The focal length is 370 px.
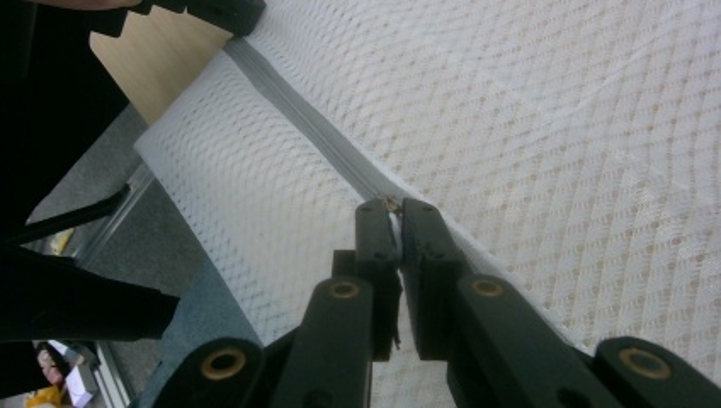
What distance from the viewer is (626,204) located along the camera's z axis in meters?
0.136

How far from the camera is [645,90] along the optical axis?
143 millimetres

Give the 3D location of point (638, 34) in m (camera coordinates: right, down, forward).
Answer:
(0.113, -0.069, 0.149)

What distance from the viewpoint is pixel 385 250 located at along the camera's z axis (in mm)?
82

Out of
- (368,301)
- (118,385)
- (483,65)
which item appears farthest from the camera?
(118,385)

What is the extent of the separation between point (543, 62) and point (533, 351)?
0.147m

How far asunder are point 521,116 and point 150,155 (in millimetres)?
211

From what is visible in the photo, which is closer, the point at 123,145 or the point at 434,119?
the point at 434,119

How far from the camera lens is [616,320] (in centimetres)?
12.9

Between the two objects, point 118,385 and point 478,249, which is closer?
point 478,249

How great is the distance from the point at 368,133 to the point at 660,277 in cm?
13.1

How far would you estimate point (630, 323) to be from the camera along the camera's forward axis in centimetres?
12.7

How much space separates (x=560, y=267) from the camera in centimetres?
13.9

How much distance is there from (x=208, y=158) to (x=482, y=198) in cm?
15.1

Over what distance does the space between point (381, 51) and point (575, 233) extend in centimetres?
12.8

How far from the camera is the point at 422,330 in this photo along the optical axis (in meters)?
0.078

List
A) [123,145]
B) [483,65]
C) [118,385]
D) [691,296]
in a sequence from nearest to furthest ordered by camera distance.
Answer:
[691,296] → [483,65] → [118,385] → [123,145]

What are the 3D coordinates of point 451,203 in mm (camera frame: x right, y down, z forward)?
(40, 0, 162)

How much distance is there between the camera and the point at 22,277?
0.899 feet

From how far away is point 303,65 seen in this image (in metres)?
0.214

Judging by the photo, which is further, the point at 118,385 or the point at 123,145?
the point at 123,145

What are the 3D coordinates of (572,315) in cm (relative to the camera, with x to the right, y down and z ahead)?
(7.7, 4.1, 13.4)

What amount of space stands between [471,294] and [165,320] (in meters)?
0.412
